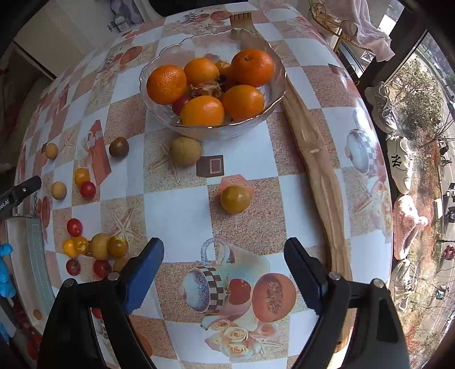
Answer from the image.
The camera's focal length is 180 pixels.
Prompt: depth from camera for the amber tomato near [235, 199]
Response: Its depth is about 13.3 cm.

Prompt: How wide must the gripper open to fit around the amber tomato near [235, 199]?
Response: I'd say 2.3 cm.

